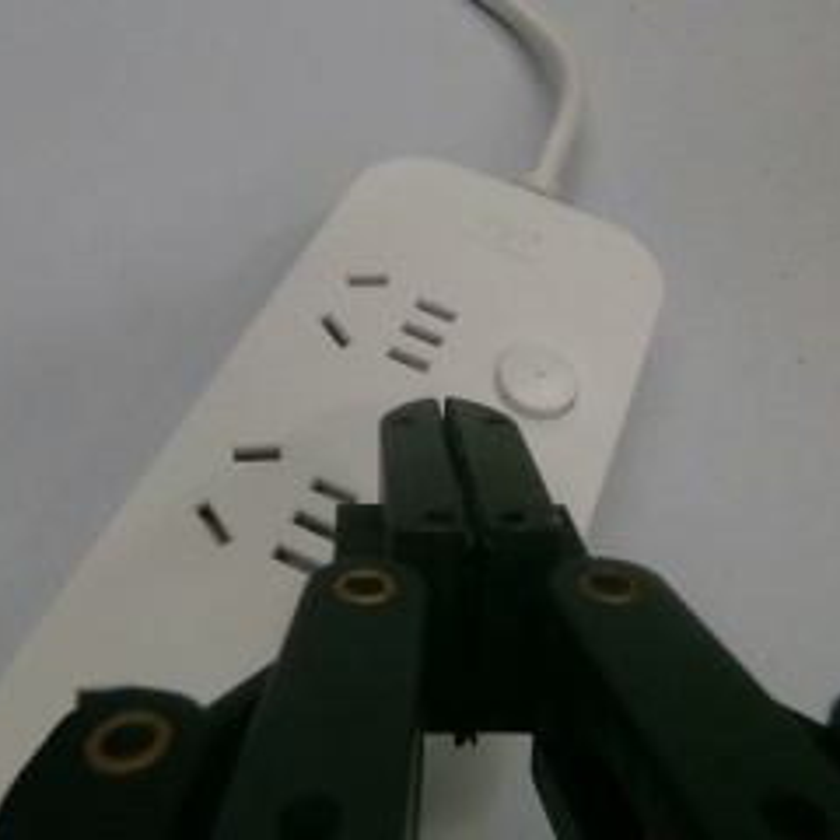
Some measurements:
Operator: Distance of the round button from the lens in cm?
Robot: About 13cm.
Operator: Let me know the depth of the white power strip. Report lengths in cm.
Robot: About 14cm.
